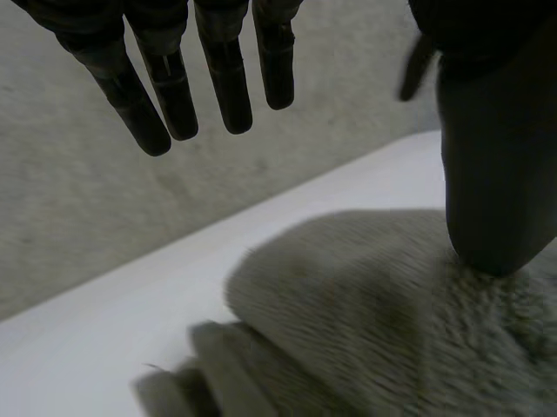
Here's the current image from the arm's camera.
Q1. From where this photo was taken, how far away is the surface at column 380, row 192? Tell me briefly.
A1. Approximately 513 mm.

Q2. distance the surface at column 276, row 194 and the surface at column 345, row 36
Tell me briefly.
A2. The distance is about 398 mm.

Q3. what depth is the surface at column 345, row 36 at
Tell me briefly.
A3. About 774 mm from the camera.

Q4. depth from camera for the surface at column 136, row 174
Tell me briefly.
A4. Roughly 595 mm.

